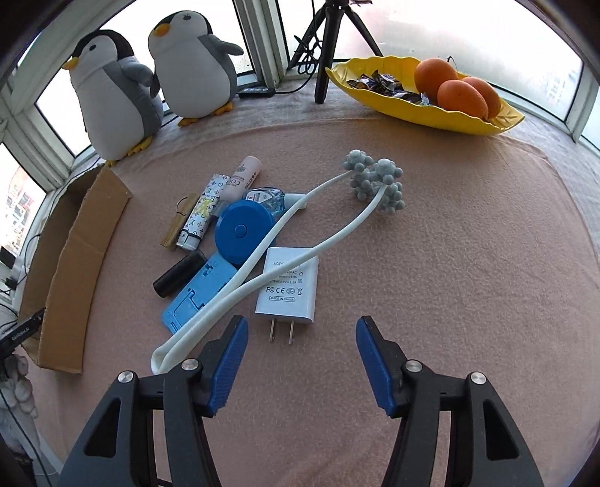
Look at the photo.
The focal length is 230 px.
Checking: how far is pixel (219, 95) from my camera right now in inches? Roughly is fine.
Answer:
11 inches.
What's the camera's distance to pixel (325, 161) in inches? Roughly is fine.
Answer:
8 inches.
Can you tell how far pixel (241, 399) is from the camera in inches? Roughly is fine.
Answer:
5 inches.
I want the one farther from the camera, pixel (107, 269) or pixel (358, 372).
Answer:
Pixel (107, 269).
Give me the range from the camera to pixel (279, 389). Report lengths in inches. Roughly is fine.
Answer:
5 inches.
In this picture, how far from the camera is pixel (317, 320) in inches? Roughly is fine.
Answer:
6 inches.
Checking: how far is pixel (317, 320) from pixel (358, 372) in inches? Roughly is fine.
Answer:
2 inches.
